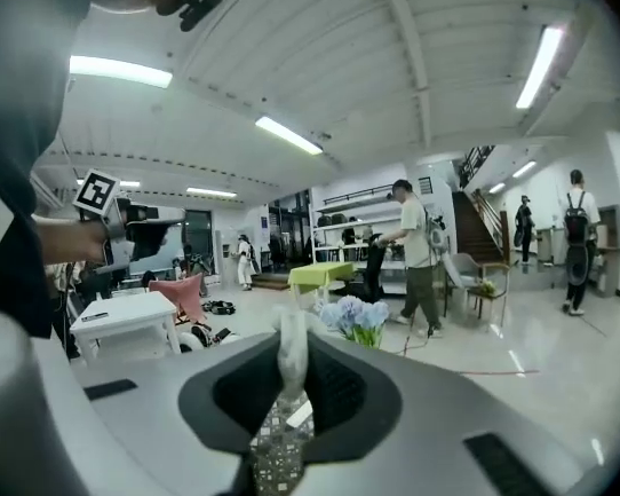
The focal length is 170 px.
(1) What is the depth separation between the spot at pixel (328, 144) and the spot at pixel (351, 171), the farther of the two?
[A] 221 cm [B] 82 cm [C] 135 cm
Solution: [B]
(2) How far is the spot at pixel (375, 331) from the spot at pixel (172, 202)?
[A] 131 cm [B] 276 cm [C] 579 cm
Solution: [C]
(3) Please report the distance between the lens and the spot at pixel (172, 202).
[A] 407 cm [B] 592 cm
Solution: [A]
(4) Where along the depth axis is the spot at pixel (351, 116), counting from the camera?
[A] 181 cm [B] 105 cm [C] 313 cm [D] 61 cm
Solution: [A]
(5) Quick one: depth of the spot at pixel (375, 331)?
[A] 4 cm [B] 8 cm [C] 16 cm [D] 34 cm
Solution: [D]
